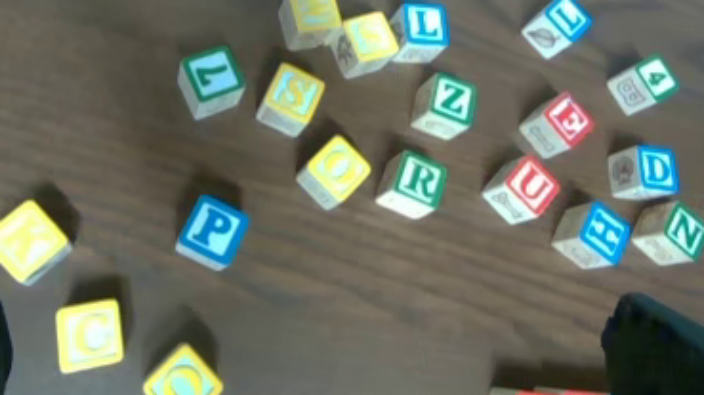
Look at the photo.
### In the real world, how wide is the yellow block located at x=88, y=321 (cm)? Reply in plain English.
Roughly 2.9 cm.

